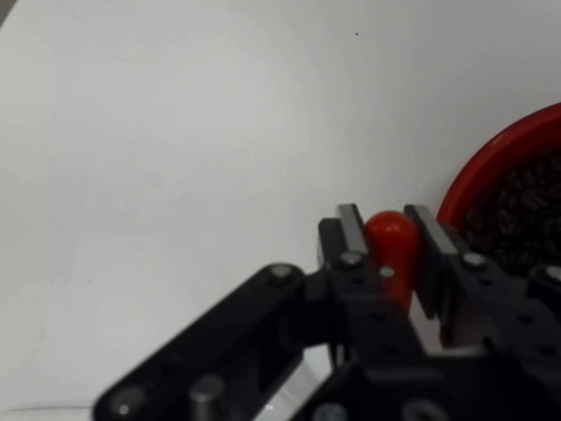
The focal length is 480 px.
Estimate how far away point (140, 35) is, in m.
0.34
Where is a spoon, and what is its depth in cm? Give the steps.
Position in the image: (392, 237)
Opposite edges: (386, 210), (410, 301)
Apparent span = √((410 - 386)² + (301 - 210)²) = 94 px
Physical span ≈ 3.0 cm
Distance from the camera = focal length × physical span / apparent span = 480 × 3.0 / 94 = 15.3 cm
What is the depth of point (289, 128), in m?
0.31
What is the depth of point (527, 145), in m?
0.24
